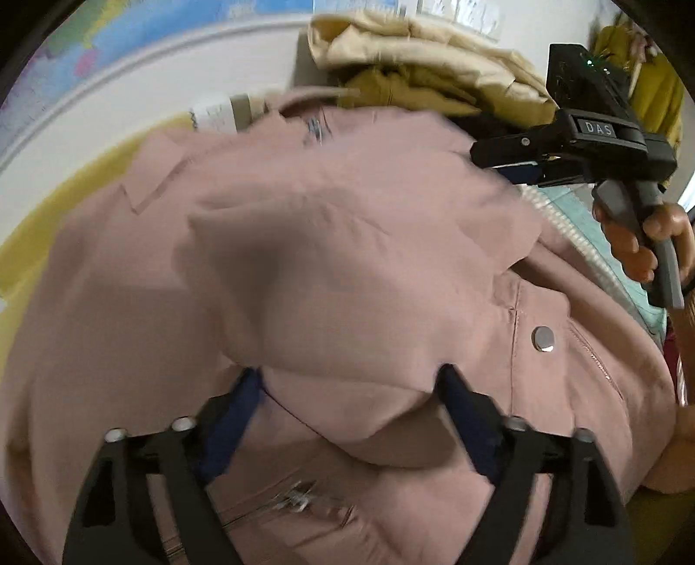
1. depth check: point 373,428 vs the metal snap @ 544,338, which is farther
the metal snap @ 544,338
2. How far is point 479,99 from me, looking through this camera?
~24.1 cm
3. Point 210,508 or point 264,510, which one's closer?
point 210,508
